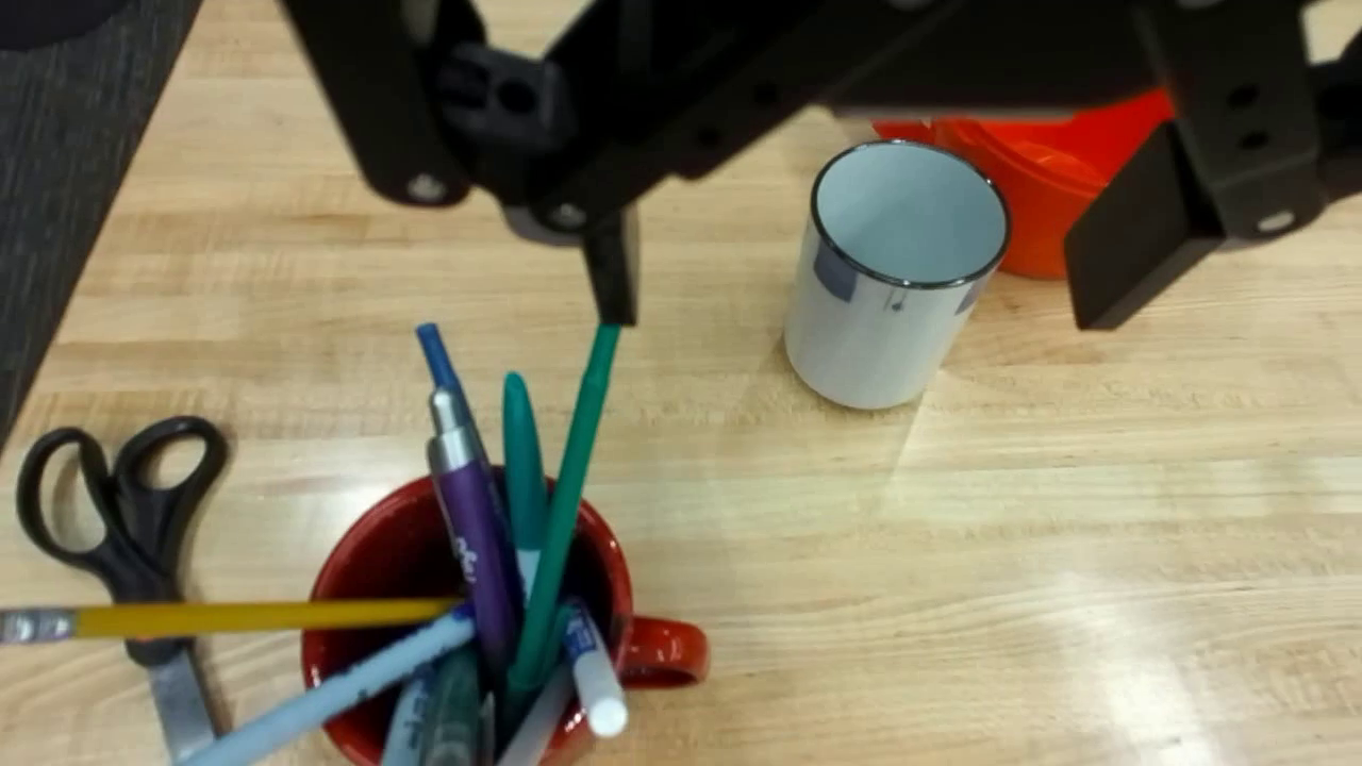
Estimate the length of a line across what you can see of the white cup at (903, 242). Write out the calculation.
True size ≈ 10.8 cm
Edges: (870, 407), (924, 145)
Size in pixels = √((924 − 870)² + (407 − 145)²) = 268 px
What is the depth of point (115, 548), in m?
0.300
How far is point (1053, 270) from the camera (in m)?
0.376
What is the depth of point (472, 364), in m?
0.356
